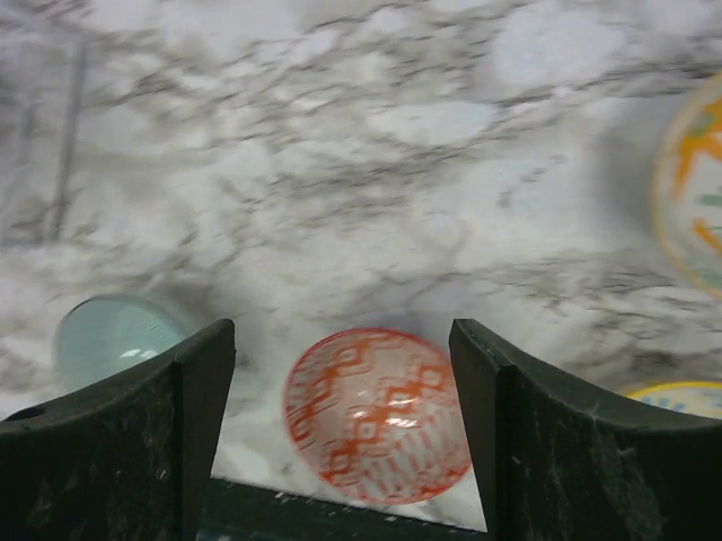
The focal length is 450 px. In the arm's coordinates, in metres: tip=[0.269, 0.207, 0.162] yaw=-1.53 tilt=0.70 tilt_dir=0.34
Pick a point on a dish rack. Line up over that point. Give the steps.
Dish rack: at (41, 56)
Spot straight below the gripper: (401, 252)
Offset right in the picture: about -0.249 m
Offset up in the picture: about 0.128 m
Picture right, in the arm's axes = (cos(yaw), sin(yaw)) = (cos(-1.53), sin(-1.53)) = (0.041, -0.999)
Picture up, in the arm's axes = (-sin(yaw), cos(yaw)) = (0.999, 0.041)
Move = offset right * picture right + offset up * picture up = -0.249 * (0.041, -0.999) + 0.128 * (0.999, 0.041) = (0.118, 0.254) m
New position = tip + move = (0.269, 0.207) + (0.118, 0.254) = (0.387, 0.461) m
Distance to move = sqrt(0.118^2 + 0.254^2) = 0.280 m
Lined up before the move (within 0.02 m)? 0.280 >= 0.02, so no
